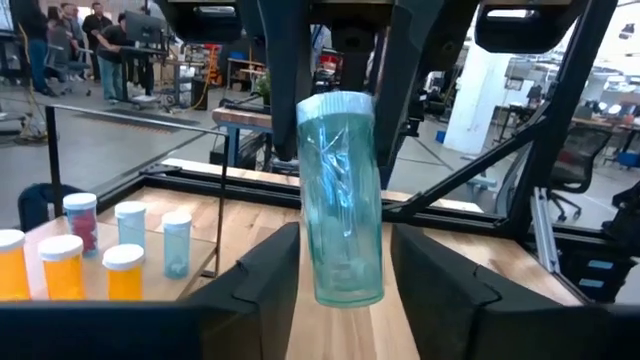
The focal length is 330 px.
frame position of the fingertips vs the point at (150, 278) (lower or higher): higher
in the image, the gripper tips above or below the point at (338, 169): below
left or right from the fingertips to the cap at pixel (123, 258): left
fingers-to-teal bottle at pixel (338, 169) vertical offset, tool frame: up 2.2cm
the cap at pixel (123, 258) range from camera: 23.7cm
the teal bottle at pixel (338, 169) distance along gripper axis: 0.7cm
